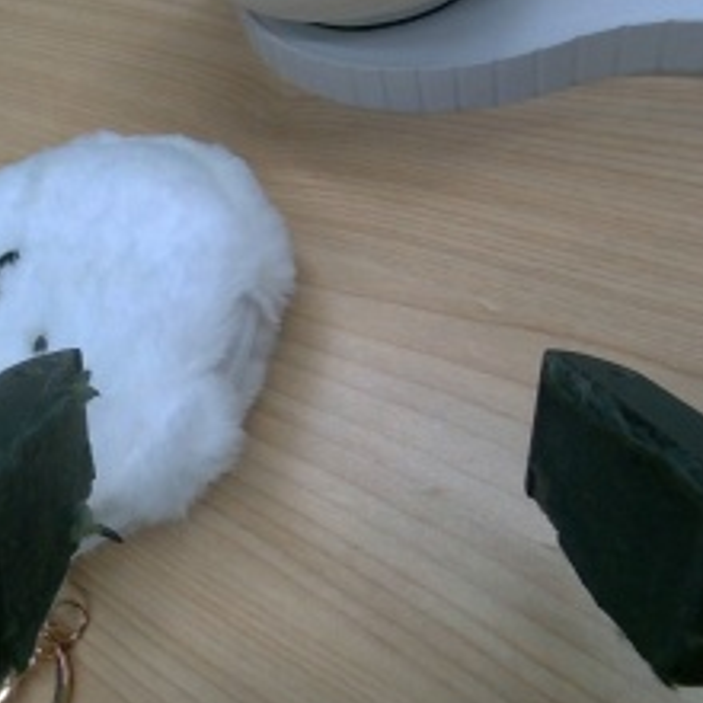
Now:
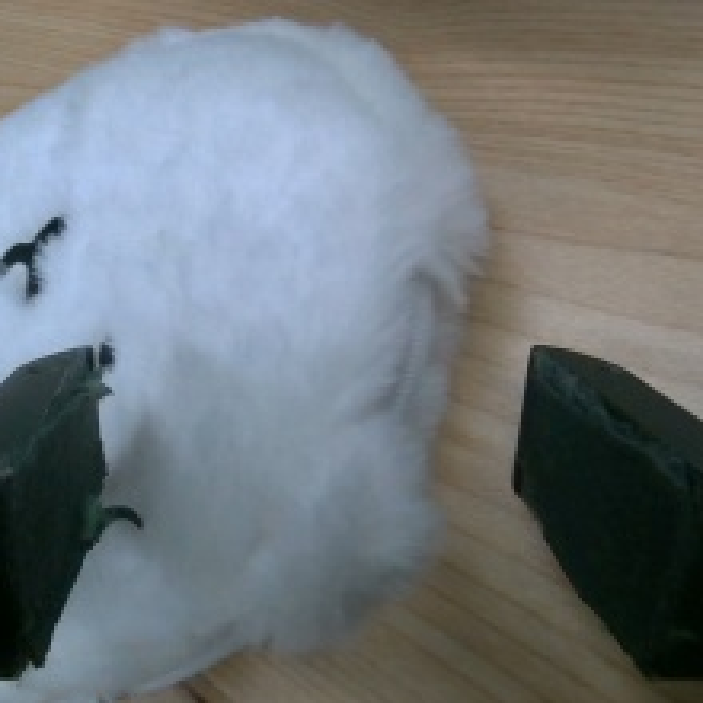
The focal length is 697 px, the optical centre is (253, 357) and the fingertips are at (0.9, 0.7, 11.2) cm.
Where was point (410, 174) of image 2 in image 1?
[247, 238]
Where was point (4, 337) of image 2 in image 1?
out of view
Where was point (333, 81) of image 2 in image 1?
[208, 179]
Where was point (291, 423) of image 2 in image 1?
[159, 374]
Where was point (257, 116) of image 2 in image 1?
[157, 195]
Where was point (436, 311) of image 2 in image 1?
[257, 324]
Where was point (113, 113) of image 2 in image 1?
[61, 184]
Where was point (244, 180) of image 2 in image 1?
[144, 233]
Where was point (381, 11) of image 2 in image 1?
[252, 137]
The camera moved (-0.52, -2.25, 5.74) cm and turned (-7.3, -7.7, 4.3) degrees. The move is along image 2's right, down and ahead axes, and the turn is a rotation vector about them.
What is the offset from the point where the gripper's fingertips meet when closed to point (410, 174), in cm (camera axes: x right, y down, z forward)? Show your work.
In image 1: (247, 238)
Lens distortion: small
With the camera's turn undone = (247, 238) rotated by (7.3, 7.7, -4.3) degrees = (330, 140)
Disparity in x = 330 - 410 = -80 px
Pixels from centre = 330 - 253 = 77 px
Depth = (focal length · move right - pixels from centre · move ahead) / disparity = (697 · (-0.52) - 77 · 5.74) / (-80) = (-362.44 - 441.98) / (-80) = -804.42 / (-80) = 10.1 cm
Right of the camera = (x - centre x) · depth / focal length = (410 - 253) · 10.1 / 697 = 2.3 cm
Down from the camera = (y - centre y) · depth / focal length = (174 - 357) · 10.1 / 697 = -2.7 cm
Offset = (right, down, depth) - fingertips = (2.3, -2.7, 10.1) - (0.9, 0.7, 11.2) = (1.4, -3.4, -1.1) cm
If I closed now, would that point be between the fingertips? no
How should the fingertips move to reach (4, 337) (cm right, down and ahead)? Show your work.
In image 1: out of view, so can't triangulate
Estimated depth ≈ 13.1 cm
Right of the camera = (x - centre x) · depth / focal length = (4 - 253) · 13.1 / 697 = -4.7 cm
Down from the camera = (y - centre y) · depth / focal length = (337 - 357) · 13.1 / 697 = -0.4 cm
Offset = (right, down, depth) - fingertips = (-4.7, -0.4, 13.1) - (0.9, 0.7, 11.2) = (-5.6, -1.1, 1.9) cm
If I closed now, would that point be between the fingertips? no
